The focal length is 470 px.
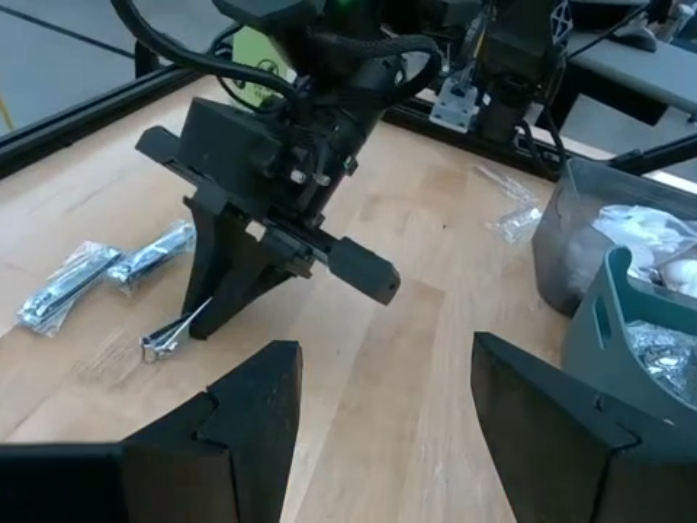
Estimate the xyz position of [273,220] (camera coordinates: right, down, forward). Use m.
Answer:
(-0.040, -0.022, 0.253)

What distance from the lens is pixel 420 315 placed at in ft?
1.137

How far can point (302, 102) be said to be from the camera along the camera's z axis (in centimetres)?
24.8

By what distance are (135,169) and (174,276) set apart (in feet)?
0.455

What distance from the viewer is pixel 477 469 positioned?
0.860ft

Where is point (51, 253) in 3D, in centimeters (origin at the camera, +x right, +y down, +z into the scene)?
(-19.8, -0.5, 30.8)

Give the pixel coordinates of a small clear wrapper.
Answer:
(510,220)

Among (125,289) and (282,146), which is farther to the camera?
(125,289)

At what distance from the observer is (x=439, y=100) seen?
638mm

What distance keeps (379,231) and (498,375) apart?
0.328 m

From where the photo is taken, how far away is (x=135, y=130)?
1.473 feet

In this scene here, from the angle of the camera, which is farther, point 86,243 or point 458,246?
point 458,246

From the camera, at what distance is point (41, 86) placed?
216.3cm

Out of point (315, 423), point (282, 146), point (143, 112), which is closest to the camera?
point (282, 146)

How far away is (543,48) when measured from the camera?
0.506 metres

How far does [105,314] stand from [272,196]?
13.4cm

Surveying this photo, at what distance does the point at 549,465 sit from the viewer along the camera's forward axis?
0.074m

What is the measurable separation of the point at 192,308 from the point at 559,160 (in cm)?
48.5
